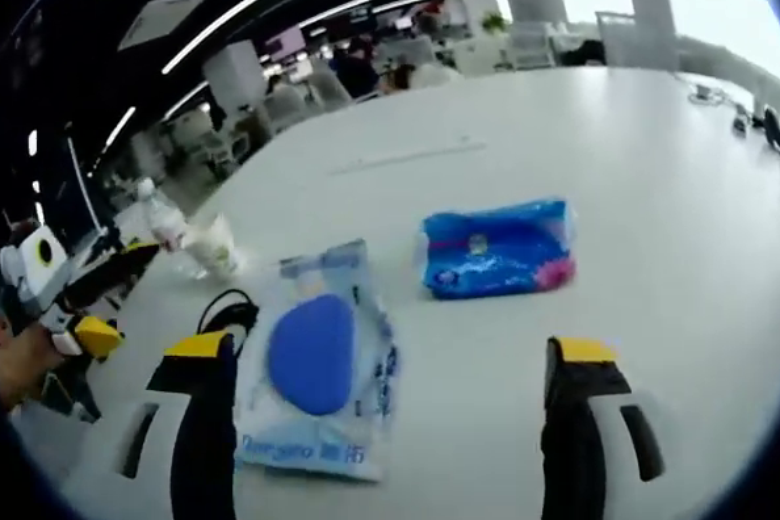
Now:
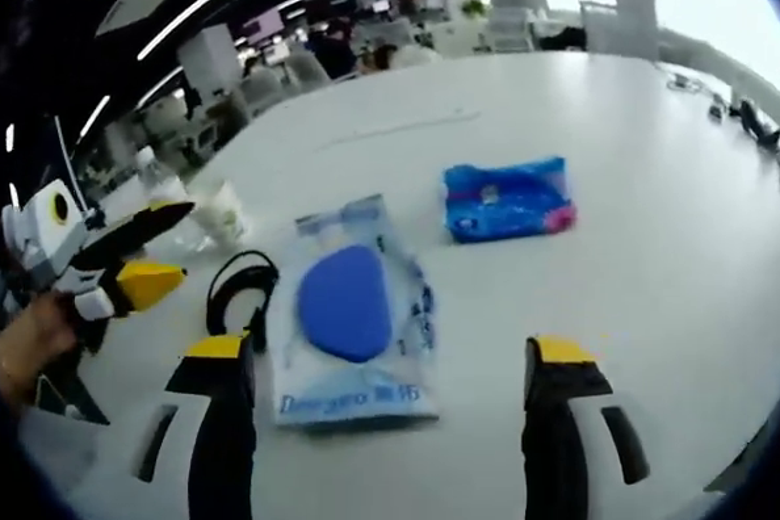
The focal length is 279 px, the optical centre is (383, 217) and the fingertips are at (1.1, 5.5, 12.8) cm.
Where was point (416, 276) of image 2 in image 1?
[385, 335]
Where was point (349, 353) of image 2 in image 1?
[307, 406]
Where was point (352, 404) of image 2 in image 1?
[298, 455]
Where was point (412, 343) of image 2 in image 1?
[368, 406]
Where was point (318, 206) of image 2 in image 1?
[308, 246]
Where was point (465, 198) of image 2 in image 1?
[449, 248]
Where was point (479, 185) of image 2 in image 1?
[466, 234]
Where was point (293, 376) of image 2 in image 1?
[255, 417]
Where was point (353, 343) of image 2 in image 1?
[313, 395]
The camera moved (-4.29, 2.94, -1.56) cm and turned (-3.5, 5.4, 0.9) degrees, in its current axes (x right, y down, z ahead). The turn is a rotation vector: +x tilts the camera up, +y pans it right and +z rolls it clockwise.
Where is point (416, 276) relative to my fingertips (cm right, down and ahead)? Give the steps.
Same point in image 1: (385, 335)
Lens distortion: small
Corrected for the turn = (385, 335) rotated by (3.5, -5.4, -0.9) degrees = (361, 316)
Shift in x = 361 - 416 = -55 px
Pixels from centre = 361 - 383 = -22 px
Depth = (focal length × move right - pixels from centre × move ahead) / shift = (279 × (-4.29) - (-22) × (-1.56)) / (-55) = (-1196.91 - 34.32) / (-55) = -1231.23 / (-55) = 22.4 cm
Right of the camera = (x - centre x) × depth / focal length = (416 - 383) × 22.4 / 279 = 2.6 cm
Down from the camera = (y - centre y) × depth / focal length = (276 - 217) × 22.4 / 279 = 4.7 cm
From the fingertips = (right, down, depth) - fingertips = (2.6, 4.7, 22.4) - (1.1, 5.5, 12.8) = (1.5, -0.8, 9.6) cm
Would closing now pinch that exact spot? no
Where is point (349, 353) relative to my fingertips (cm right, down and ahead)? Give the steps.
Same point in image 1: (307, 406)
Lens distortion: too large to triangulate
Depth ≈ 17.4 cm
Right of the camera ≈ -2.3 cm
Down from the camera ≈ 9.4 cm
From the fingertips = (right, down, depth) - fingertips = (-2.3, 9.4, 17.4) - (1.1, 5.5, 12.8) = (-3.4, 3.9, 4.6) cm
Would closing now pinch that exact spot? no
